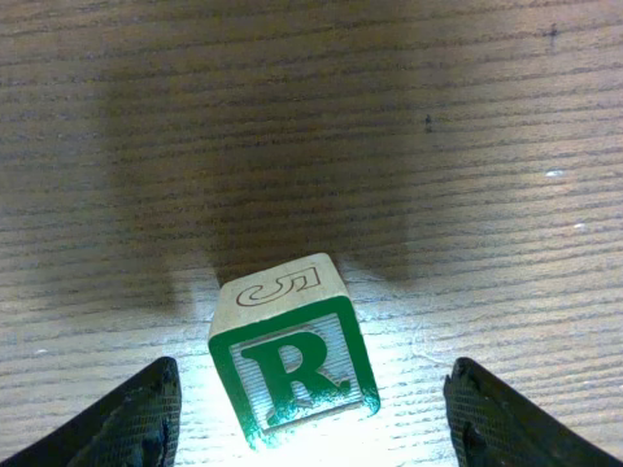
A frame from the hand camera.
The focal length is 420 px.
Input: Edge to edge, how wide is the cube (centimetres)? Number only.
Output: 2.9
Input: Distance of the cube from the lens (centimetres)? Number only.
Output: 8.4
